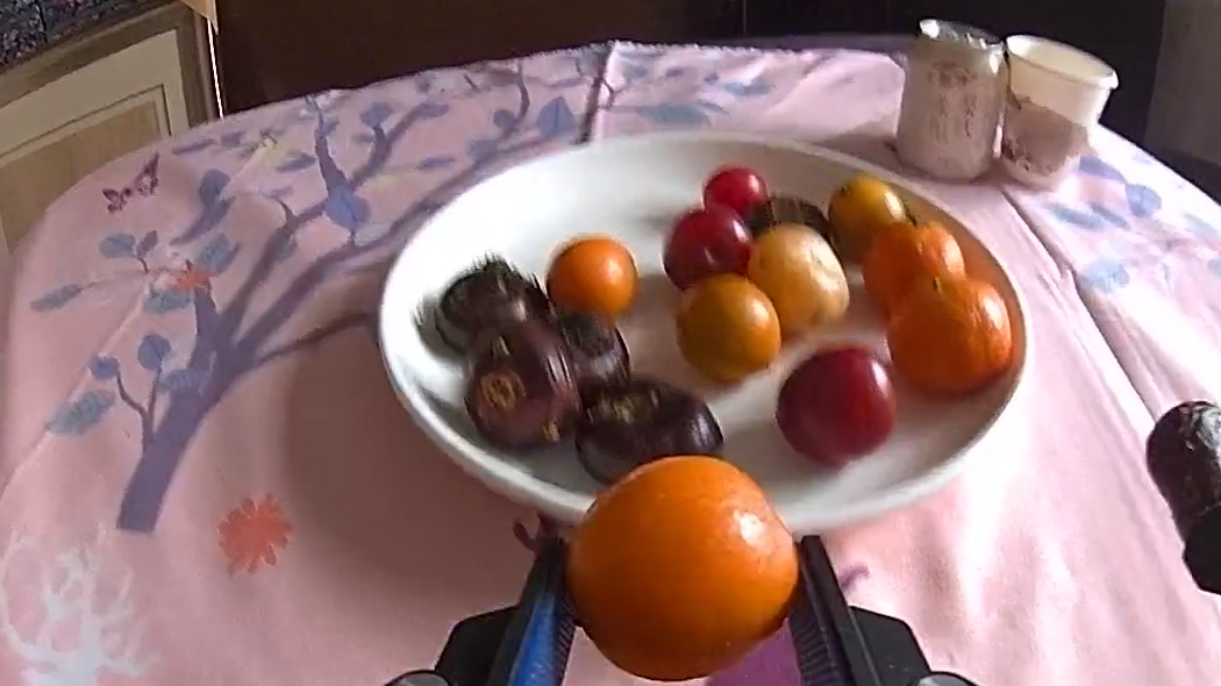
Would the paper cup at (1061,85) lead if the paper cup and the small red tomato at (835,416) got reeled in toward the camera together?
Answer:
no
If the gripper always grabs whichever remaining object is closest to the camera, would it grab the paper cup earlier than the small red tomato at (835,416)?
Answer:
no
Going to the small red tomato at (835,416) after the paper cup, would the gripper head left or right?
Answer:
left
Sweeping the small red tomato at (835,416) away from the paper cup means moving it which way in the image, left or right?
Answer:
left
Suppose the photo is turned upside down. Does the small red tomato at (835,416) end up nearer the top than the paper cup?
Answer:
yes
